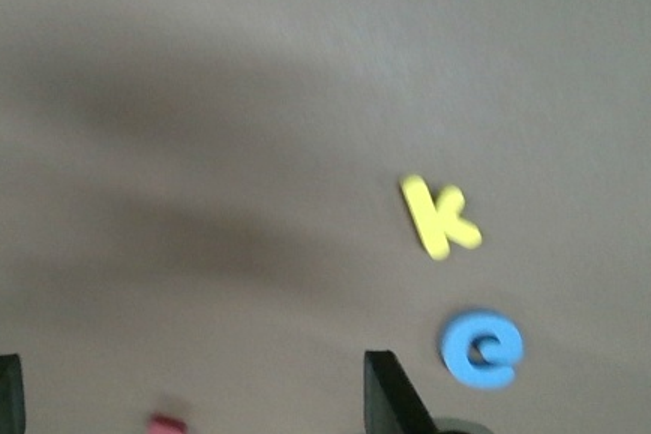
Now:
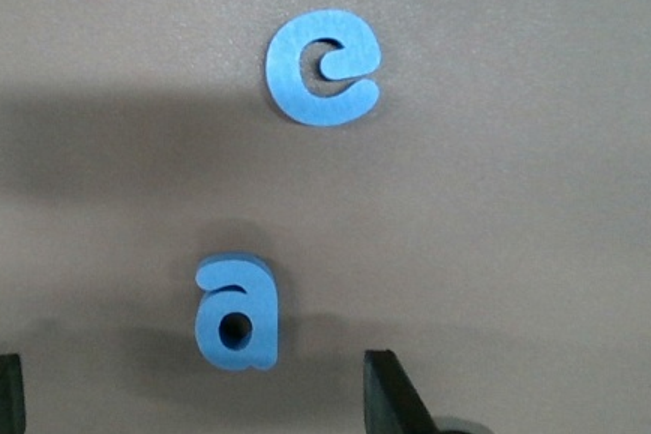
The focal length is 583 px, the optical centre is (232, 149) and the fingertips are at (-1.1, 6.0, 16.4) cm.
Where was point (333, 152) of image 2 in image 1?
[470, 399]
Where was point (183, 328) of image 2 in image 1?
out of view
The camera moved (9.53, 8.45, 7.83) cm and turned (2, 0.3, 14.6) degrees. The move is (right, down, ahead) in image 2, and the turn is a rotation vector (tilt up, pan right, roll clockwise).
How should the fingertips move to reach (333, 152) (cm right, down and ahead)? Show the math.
In image 1: (470, 399)
Lens distortion: small
Corrected for the turn = (470, 399) rotated by (-2, -0.3, -14.6) degrees = (528, 354)
Parallax in y = 354 - 152 = 202 px
Pixels from centre = 354 - 149 = 205 px
Depth = (focal length * move down - pixels from centre * move ahead) / parallax = (583 * 8.45 - 205 * 7.83) / 202 = (4926.35 - 1605.15) / 202 = 3321.2 / 202 = 16.4 cm
Right of the camera = (x - centre x) * depth / focal length = (333 - 232) * 16.4 / 583 = 2.8 cm
Down from the camera = (y - centre y) * depth / focal length = (152 - 149) * 16.4 / 583 = 0.1 cm
Offset = (right, down, depth) - fingertips = (2.8, 0.1, 16.4) - (-1.1, 6.0, 16.4) = (3.9, -5.9, 0.0) cm
Would the fingertips close on that exact spot? no
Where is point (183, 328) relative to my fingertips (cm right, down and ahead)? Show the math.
In image 1: out of view, so can't triangulate
Depth: about 17.2 cm
Right of the camera = (x - centre x) * depth / focal length = (183 - 232) * 17.2 / 583 = -1.4 cm
Down from the camera = (y - centre y) * depth / focal length = (328 - 149) * 17.2 / 583 = 5.3 cm
Offset = (right, down, depth) - fingertips = (-1.4, 5.3, 17.2) - (-1.1, 6.0, 16.4) = (-0.3, -0.7, 0.8) cm
Would the fingertips close on that exact spot? maybe
